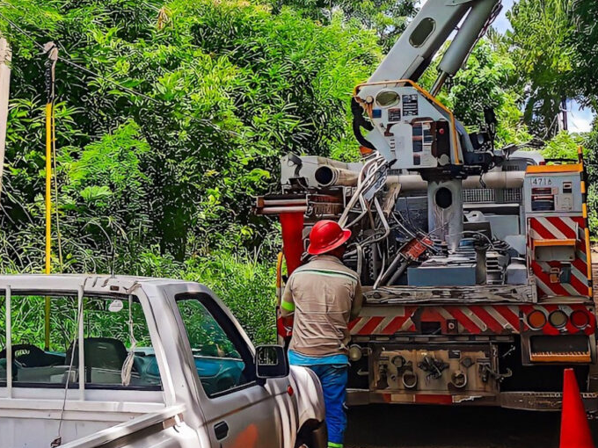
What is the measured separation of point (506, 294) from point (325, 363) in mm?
2190

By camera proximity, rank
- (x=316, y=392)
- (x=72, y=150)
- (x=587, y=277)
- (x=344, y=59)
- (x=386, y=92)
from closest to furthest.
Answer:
(x=316, y=392) < (x=587, y=277) < (x=386, y=92) < (x=72, y=150) < (x=344, y=59)

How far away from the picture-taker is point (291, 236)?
8.32 m

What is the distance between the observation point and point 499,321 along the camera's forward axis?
7.73 m

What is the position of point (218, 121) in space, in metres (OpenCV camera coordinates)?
(-1.01, -1.28, 11.62)

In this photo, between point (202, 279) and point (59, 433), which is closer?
point (59, 433)

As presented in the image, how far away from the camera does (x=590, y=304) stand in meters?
7.63

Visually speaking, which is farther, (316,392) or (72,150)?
(72,150)

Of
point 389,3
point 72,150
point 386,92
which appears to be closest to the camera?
point 386,92

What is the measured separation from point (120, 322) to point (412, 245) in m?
2.83

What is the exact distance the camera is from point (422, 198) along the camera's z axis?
9634 mm

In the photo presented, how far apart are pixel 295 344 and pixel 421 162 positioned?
322cm

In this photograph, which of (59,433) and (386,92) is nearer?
(59,433)

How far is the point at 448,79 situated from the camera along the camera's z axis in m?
11.5

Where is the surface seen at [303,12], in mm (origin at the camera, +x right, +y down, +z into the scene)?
(138, -6061, 26712)

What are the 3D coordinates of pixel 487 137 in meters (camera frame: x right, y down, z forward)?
(1.89, -0.87, 9.35)

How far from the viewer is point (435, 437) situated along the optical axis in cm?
836

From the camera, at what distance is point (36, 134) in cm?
1152

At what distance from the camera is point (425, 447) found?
26.3 ft

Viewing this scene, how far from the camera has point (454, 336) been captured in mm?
7846

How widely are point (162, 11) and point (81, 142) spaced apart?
250cm

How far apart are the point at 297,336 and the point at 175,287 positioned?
2175 mm

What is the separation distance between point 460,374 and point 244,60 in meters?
9.21
